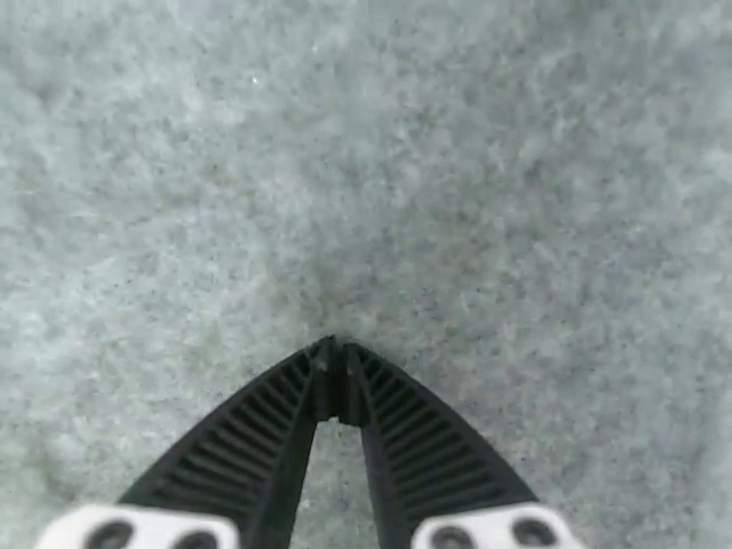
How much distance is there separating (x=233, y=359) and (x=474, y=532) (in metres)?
0.069

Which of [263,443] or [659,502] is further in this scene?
[659,502]

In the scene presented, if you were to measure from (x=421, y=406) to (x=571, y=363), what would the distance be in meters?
0.039

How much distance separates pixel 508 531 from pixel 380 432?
30 millimetres

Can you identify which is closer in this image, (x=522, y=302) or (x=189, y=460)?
(x=189, y=460)

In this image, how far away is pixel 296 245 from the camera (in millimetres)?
116

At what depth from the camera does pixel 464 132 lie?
0.110 m

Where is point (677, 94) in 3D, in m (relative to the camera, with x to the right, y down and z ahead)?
(0.065, -0.036, 0.108)

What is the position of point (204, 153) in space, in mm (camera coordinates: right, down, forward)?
(-35, -26, 114)

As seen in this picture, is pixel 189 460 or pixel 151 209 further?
pixel 151 209

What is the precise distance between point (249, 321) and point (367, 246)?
0.032 meters

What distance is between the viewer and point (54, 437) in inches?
5.02

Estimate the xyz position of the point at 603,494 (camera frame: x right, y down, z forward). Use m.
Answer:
(0.057, 0.053, 0.122)

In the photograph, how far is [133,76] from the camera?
113mm

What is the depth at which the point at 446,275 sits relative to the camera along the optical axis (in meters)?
0.115

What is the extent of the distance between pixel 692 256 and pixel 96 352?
136 millimetres

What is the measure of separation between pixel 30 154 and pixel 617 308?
135mm

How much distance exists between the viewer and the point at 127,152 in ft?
0.378

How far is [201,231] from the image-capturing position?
4.61 inches

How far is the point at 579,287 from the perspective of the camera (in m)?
0.115

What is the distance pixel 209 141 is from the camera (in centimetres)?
11.4
